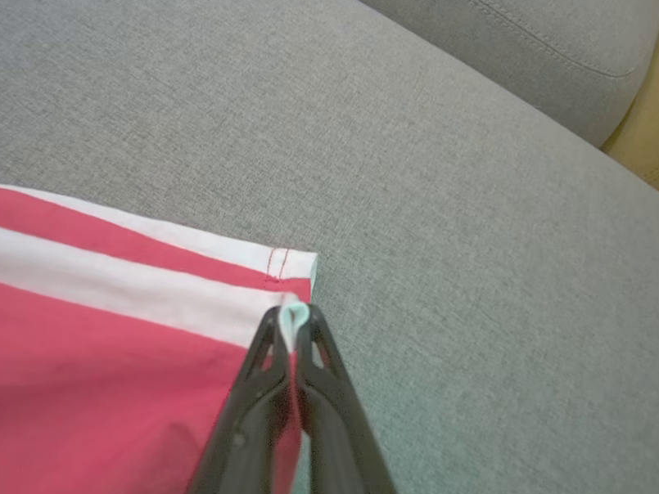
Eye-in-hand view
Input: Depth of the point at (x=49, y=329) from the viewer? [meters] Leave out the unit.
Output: 0.129
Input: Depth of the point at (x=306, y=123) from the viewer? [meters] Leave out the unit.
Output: 0.231
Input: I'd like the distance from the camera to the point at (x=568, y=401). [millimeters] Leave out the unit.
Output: 218
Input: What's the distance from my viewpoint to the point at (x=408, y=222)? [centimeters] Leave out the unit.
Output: 22.7
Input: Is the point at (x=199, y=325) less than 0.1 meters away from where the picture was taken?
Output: no
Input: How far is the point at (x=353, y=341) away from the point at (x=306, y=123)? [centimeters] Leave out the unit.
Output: 12.4
